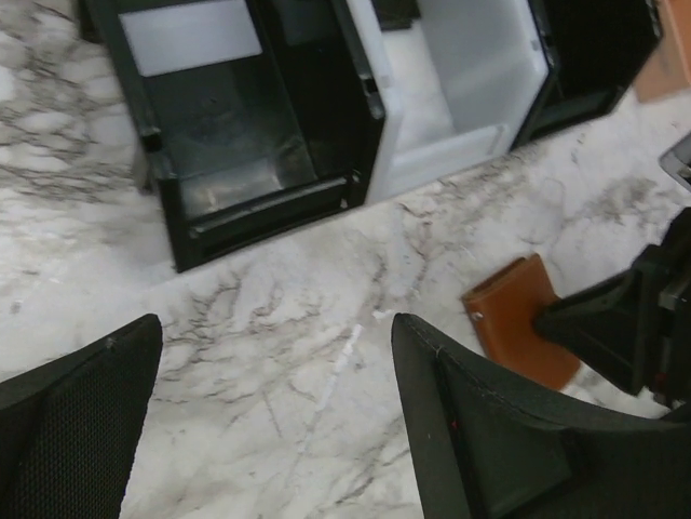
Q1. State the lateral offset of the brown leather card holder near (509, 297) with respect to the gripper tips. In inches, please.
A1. 6.4 in to the right

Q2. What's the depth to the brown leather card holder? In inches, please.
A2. approximately 13.6 in

